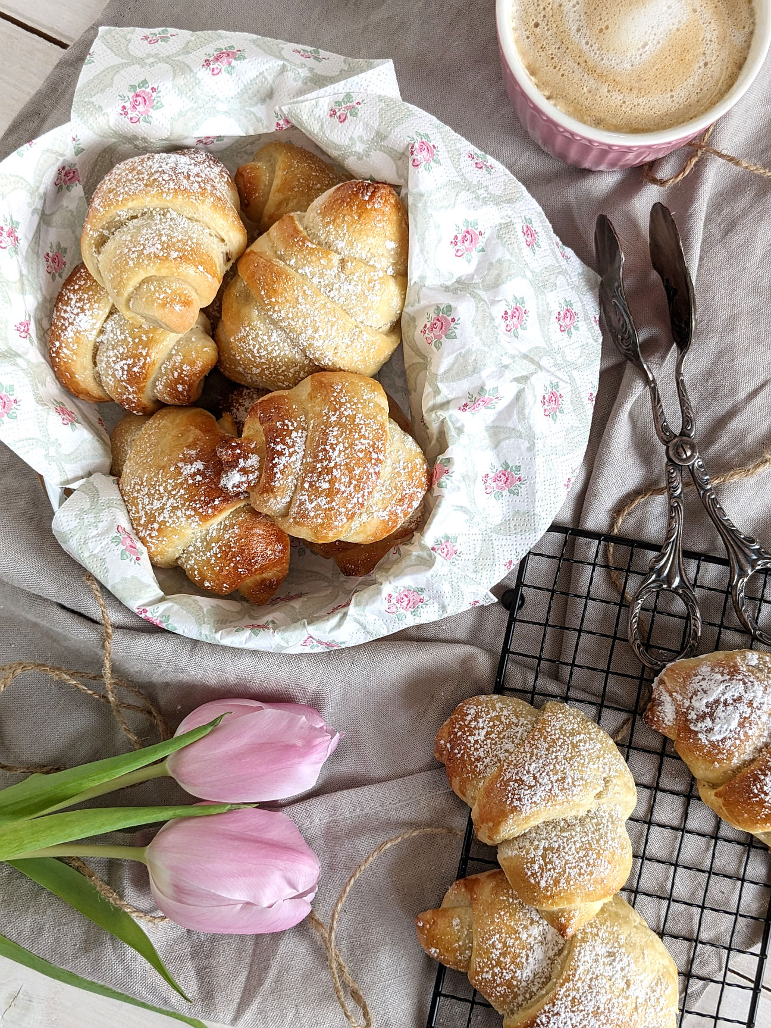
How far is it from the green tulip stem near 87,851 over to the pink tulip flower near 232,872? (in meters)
About 0.058 meters, straight-line.
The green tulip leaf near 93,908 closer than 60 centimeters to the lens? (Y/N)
Y.
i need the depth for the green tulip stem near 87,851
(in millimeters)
The green tulip stem near 87,851 sits about 462 millimeters away.
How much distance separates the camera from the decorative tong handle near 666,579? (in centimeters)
The depth is 50.0 centimeters.
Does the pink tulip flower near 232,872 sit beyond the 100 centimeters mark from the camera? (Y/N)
N.
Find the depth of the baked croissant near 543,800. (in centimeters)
46.4 centimeters, roughly.
